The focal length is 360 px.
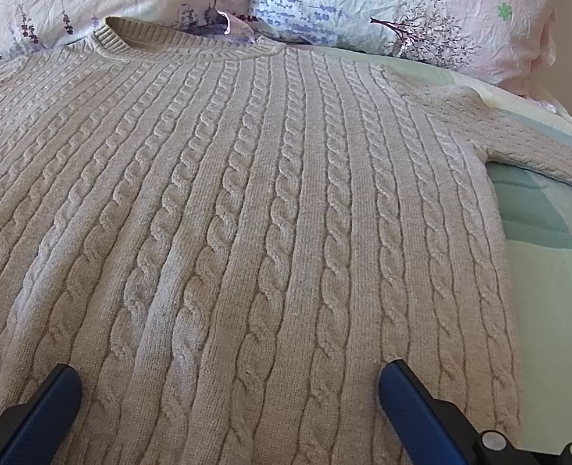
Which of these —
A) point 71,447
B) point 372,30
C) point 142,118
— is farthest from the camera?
point 372,30

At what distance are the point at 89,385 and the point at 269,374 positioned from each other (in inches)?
2.20

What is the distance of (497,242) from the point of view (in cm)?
15.7

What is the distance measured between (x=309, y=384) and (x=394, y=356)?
0.031 metres

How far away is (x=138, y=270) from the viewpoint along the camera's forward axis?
122 mm

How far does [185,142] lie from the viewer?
18.5cm

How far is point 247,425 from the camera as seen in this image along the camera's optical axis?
90mm

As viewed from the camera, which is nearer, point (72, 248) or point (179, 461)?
point (179, 461)

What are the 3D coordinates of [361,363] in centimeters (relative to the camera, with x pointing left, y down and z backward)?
(-2.5, 4.1, -10.9)

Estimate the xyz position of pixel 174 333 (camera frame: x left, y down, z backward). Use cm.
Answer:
(3.4, 3.2, -10.6)

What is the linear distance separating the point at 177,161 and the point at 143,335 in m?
0.096

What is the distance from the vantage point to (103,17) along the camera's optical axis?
0.337 metres

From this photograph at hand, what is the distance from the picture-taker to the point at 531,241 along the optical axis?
18.3 cm

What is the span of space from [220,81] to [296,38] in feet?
0.636

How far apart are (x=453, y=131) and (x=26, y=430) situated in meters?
0.280

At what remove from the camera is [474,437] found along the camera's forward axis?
65 mm

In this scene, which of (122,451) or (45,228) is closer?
(122,451)

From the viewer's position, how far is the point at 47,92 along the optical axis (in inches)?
9.49

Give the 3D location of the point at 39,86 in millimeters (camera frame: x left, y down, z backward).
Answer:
(217, -143, -254)

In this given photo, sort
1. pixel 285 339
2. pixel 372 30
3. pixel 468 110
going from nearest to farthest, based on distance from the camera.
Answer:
pixel 285 339, pixel 468 110, pixel 372 30

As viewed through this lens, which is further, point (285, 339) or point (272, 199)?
point (272, 199)

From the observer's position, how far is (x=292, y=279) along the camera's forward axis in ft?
0.419

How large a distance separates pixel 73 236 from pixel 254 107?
142 mm
